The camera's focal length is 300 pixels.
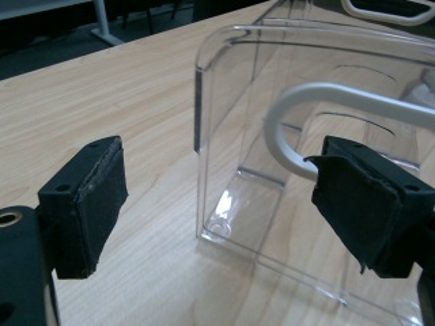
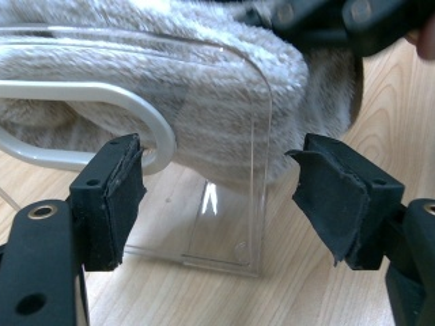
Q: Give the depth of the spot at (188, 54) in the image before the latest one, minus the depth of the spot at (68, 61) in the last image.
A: 12.0 inches
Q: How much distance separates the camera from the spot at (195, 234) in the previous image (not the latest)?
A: 8.1 inches
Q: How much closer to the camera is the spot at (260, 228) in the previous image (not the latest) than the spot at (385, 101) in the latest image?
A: 2.4 inches
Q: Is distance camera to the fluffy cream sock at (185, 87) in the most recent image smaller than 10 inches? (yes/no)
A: yes
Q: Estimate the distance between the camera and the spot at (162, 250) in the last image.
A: 7.6 inches
